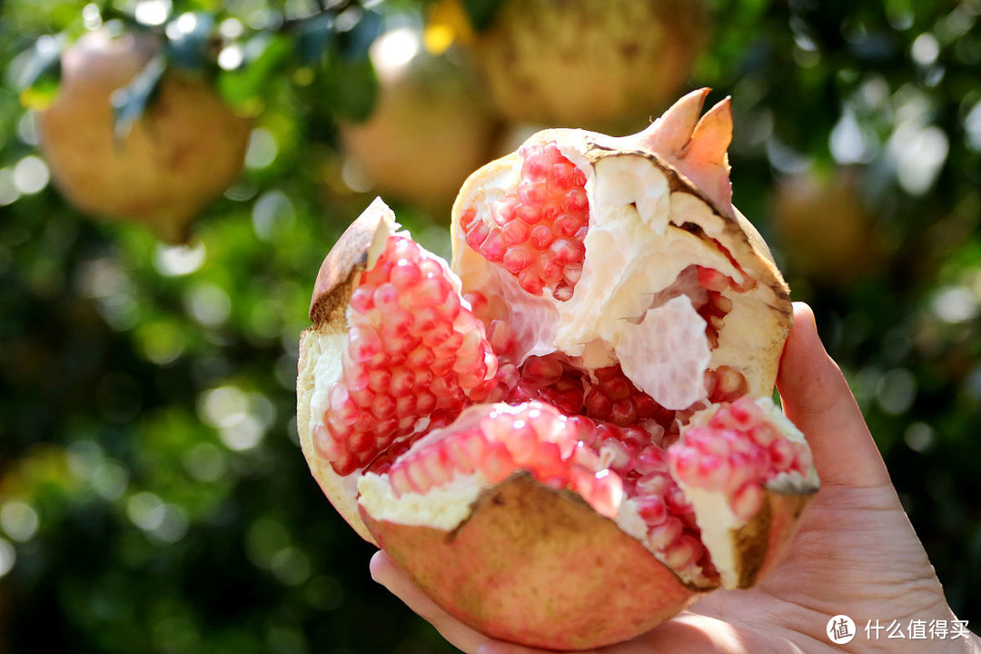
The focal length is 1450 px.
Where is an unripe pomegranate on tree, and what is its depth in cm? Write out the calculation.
Location: (153, 143)
Endpoints: (61, 69), (216, 196)
Apparent size = √((216 − 61)² + (196 − 69)²) = 200 px
Actual size ≈ 8.8 cm
Distance = focal length × actual size / apparent size = 1450 × 8.8 / 200 = 63.8 cm
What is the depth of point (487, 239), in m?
0.456
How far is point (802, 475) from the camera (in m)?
0.387
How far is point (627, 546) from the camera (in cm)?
38.1
